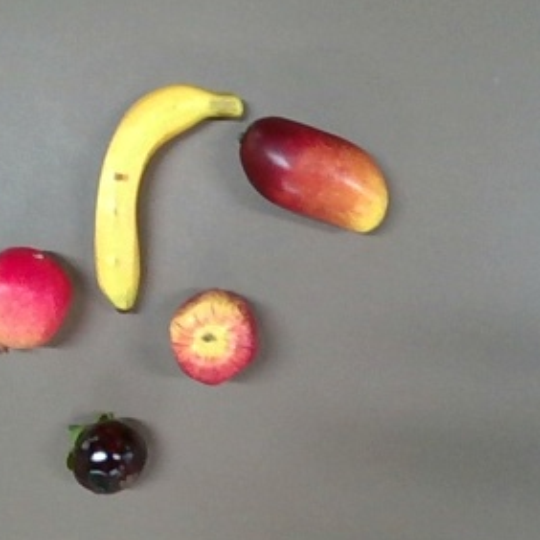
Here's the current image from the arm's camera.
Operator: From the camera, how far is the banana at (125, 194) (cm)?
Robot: It's 57.8 centimeters away.
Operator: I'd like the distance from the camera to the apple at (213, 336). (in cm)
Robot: 55.4 centimeters, roughly.
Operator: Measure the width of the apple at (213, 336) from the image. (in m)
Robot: It measures about 0.065 meters.
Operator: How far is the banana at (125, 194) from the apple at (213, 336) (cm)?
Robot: I'd say 13.2 centimeters.
